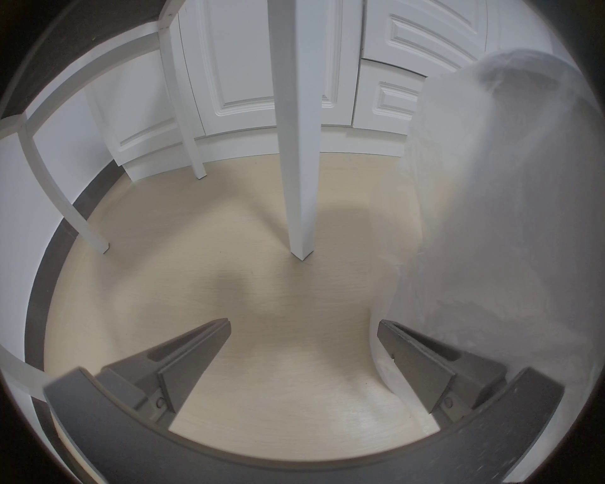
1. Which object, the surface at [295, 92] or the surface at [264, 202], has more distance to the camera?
the surface at [264, 202]
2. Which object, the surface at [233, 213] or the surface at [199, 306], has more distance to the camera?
the surface at [233, 213]
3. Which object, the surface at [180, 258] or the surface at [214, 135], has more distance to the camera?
the surface at [214, 135]
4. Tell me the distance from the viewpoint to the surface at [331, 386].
I'd say 14.1 cm.
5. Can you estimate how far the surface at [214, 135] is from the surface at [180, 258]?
Best guess: 35.8 cm.
